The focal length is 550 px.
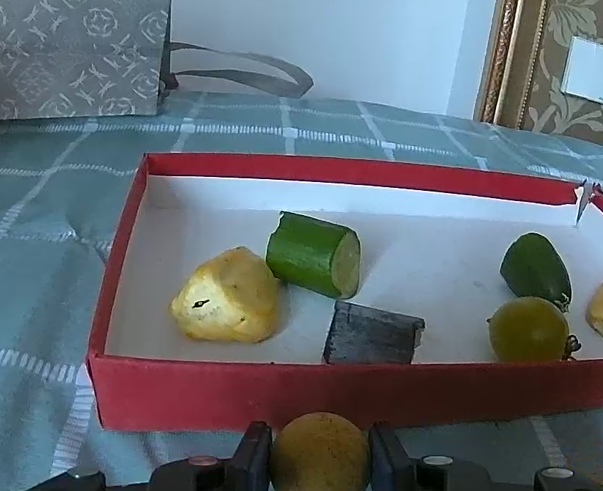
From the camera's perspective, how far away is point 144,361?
160mm

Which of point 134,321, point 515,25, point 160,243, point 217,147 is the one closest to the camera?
point 134,321

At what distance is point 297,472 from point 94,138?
379mm

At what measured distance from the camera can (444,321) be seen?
0.26 m

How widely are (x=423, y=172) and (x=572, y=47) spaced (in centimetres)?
53.2

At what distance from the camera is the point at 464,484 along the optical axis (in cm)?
8.5

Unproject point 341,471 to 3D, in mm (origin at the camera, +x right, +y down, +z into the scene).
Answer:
(9, 54, 124)

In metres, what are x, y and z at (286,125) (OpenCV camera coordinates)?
(-0.014, -0.115, 0.518)

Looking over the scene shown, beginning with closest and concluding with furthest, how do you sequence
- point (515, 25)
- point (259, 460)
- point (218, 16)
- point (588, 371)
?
point (259, 460) < point (588, 371) < point (515, 25) < point (218, 16)

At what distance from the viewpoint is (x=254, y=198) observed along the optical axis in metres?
0.34

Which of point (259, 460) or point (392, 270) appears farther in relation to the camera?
point (392, 270)

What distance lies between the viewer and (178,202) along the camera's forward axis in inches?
12.82

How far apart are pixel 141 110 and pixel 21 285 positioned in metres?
0.27

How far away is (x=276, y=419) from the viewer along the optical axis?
17.8 cm

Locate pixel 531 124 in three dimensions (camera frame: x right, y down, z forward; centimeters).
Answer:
(33.8, -18.6, 75.3)

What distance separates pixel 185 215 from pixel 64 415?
0.541ft

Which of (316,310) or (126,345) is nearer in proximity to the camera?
(126,345)

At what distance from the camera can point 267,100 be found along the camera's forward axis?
1.947 feet

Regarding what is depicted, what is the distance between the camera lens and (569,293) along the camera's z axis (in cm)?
26.2

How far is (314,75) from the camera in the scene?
2.568 ft

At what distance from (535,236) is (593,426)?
0.11 meters

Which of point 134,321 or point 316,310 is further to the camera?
point 316,310

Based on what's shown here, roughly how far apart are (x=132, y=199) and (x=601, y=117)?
76.1cm
